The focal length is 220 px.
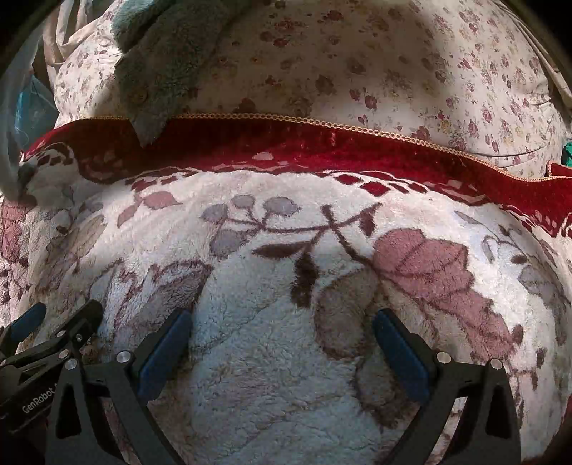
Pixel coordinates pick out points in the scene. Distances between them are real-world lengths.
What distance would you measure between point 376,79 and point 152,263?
34.2cm

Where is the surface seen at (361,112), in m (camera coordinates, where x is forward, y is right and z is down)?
(0.245, 0.107, -0.182)

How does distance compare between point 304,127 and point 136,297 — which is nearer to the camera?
point 136,297

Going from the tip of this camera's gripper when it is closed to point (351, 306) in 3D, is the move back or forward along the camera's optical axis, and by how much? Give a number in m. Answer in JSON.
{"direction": "back", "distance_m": 0.021}

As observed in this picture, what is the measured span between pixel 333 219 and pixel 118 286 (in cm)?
16.3

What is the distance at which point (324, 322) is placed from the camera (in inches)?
4.08

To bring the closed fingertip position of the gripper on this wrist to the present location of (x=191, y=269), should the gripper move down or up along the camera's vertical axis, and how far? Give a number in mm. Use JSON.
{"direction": "up", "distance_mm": 22}

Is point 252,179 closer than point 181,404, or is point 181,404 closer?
point 181,404

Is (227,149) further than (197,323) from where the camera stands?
Yes

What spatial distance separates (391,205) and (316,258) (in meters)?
0.09

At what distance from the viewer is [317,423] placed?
0.232 ft

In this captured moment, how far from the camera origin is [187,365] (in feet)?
0.29

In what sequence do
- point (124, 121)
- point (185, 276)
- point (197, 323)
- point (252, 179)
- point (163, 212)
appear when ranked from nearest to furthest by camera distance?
1. point (197, 323)
2. point (185, 276)
3. point (163, 212)
4. point (252, 179)
5. point (124, 121)

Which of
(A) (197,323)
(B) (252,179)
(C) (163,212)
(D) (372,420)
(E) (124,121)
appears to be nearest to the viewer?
(D) (372,420)

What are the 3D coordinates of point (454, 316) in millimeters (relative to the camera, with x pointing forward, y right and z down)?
(92, 98, 40)

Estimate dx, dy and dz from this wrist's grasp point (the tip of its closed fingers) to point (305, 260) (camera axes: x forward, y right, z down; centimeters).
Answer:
(0.1, 1.2, -2.8)

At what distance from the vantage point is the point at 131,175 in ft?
0.85

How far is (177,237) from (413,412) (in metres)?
0.18

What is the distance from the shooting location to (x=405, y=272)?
0.12m

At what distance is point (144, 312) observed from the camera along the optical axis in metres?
0.10

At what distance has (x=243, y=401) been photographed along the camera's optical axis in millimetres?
77

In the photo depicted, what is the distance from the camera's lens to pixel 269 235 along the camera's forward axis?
0.15 meters

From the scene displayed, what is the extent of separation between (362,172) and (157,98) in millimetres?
311

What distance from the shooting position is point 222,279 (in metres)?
0.12

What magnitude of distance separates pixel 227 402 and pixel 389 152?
1.023ft

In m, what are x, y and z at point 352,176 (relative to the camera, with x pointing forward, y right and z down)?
(0.212, 0.072, -0.073)

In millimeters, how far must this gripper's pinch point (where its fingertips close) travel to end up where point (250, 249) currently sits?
42
